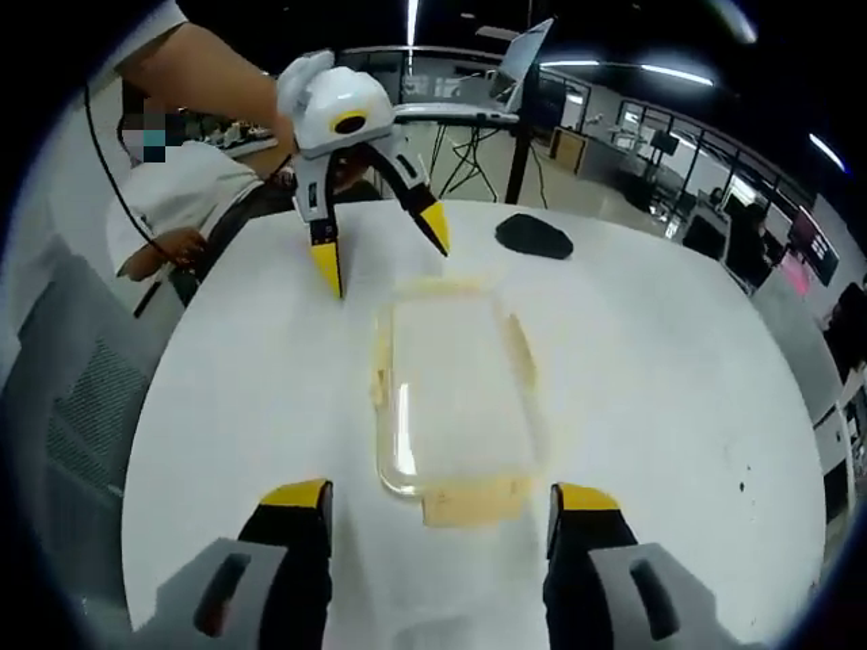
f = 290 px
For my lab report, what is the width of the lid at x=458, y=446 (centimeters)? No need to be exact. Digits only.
11

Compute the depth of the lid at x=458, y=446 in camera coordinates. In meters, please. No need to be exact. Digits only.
0.17

